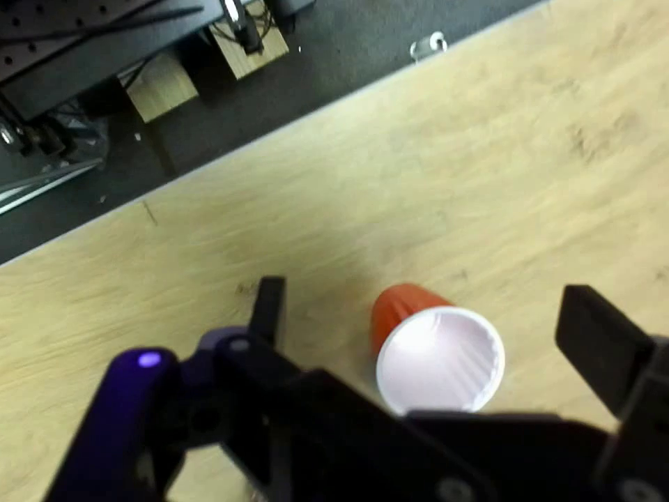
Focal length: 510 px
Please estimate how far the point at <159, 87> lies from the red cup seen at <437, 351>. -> ~1064 mm
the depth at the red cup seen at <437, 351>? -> ~439 mm
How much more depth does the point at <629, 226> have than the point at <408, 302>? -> ~79 mm
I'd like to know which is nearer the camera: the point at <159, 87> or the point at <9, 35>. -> The point at <9, 35>
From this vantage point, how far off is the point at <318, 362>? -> ~504 mm
